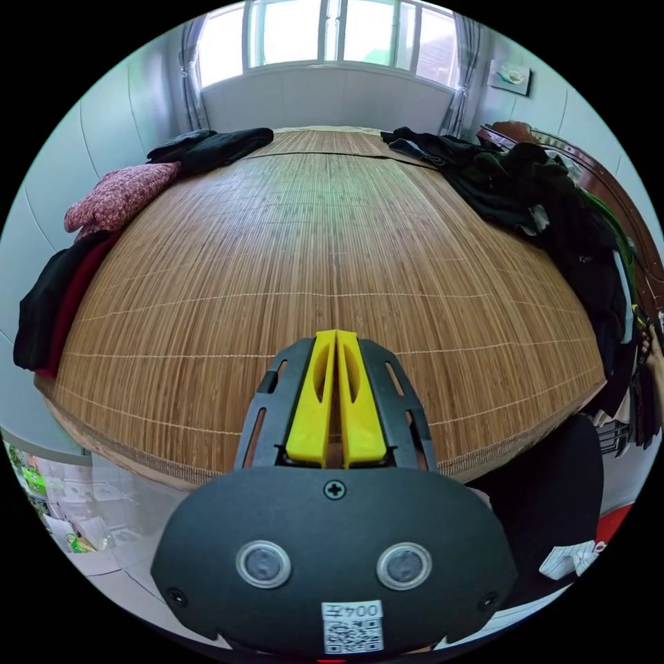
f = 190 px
**Please verify whether the lens is less than 0.4 meters from pixel (324,318).
A. No
B. Yes**
B

